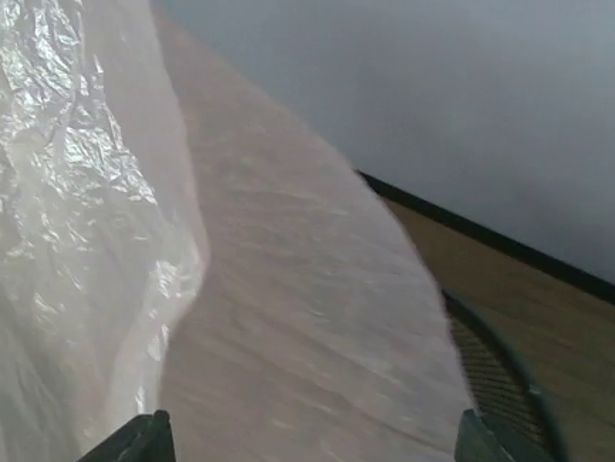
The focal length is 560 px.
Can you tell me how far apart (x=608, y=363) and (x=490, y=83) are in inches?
10.93

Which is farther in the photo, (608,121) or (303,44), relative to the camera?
(303,44)

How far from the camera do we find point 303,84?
710 mm

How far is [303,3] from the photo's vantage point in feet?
2.041

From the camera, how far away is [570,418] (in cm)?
46.2

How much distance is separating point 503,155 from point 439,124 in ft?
0.249

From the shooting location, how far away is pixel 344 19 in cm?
59.7

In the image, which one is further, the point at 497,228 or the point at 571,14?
the point at 497,228

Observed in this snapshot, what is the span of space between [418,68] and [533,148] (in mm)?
140

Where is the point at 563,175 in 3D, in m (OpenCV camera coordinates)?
(0.245, -0.053, 0.532)

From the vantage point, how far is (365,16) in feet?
1.885

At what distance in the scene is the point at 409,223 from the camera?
2.110ft

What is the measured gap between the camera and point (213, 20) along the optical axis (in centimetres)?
75.3

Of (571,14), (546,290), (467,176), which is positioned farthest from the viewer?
(467,176)

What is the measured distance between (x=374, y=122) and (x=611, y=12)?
0.293 meters

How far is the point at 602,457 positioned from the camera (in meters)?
0.437

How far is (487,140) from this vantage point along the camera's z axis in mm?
567

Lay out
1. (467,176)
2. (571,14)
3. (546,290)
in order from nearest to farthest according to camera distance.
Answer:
(571,14) → (546,290) → (467,176)

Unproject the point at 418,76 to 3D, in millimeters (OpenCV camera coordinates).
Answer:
(114, -160, 577)

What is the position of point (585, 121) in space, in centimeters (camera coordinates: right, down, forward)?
(24.2, -9.5, 48.2)

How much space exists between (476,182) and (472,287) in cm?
12.1

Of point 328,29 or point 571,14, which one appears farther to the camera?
point 328,29

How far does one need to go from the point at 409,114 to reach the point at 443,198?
11.4 centimetres
